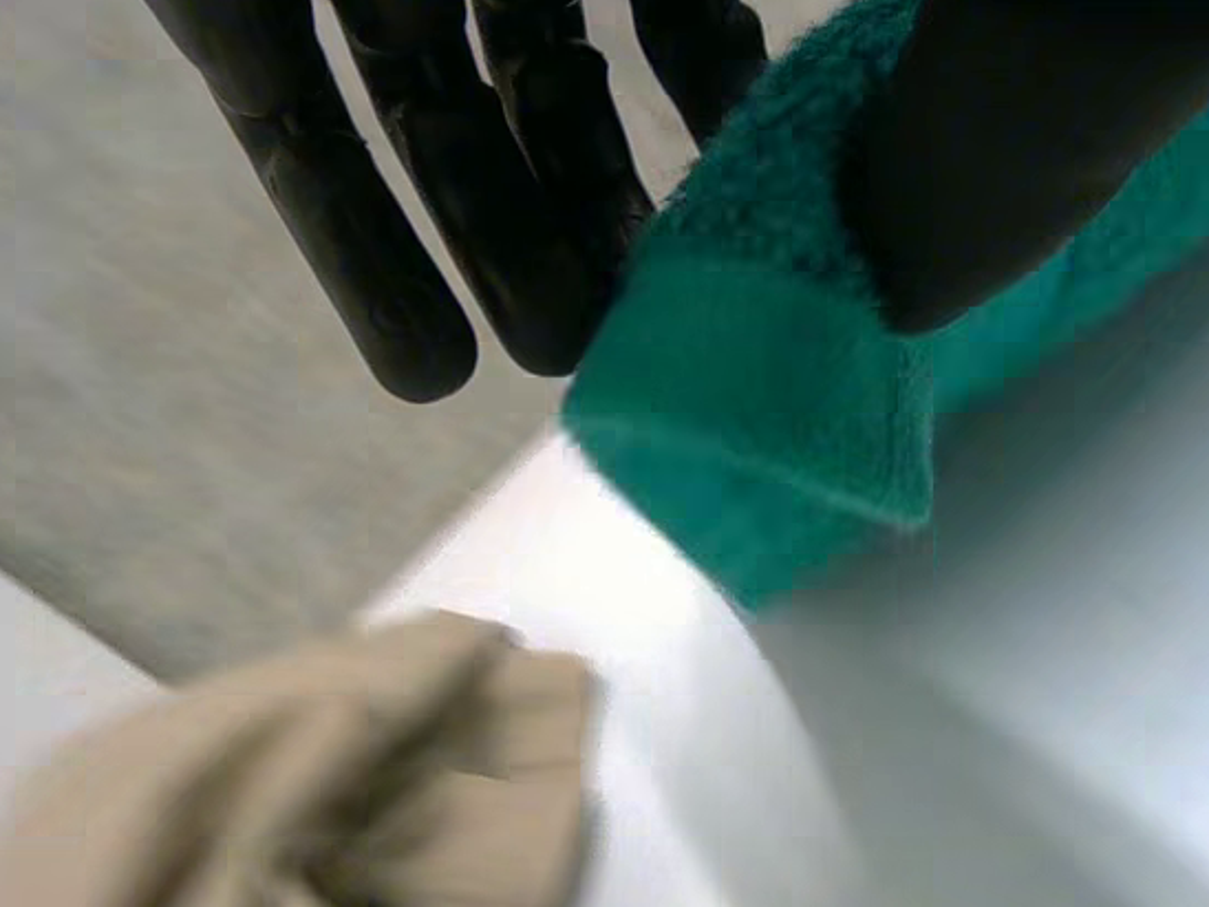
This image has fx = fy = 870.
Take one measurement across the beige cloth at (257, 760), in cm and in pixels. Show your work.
Physical span: about 21.0 cm
Edge pixels: (54, 760), (581, 760)
Span in pixels = 581 - 54 = 527 px
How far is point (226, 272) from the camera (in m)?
0.61
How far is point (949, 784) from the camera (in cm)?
24.2
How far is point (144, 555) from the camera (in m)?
0.63
